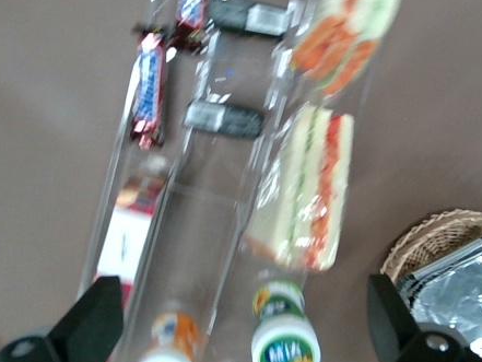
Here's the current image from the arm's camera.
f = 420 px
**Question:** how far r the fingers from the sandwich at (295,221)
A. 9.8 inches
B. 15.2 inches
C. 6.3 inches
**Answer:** C

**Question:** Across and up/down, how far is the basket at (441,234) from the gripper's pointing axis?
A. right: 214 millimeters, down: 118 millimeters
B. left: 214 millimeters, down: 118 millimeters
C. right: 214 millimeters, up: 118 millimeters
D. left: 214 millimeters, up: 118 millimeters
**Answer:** A

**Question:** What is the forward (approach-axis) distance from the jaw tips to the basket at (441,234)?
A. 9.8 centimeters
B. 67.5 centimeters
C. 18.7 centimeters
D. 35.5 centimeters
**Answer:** D

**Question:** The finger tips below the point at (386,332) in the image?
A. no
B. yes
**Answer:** A

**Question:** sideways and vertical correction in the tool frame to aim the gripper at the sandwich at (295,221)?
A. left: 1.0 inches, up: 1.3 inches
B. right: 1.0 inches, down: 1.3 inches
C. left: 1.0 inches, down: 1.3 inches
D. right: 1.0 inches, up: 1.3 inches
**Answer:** B

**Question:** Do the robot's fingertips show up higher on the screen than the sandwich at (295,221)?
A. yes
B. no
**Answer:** B

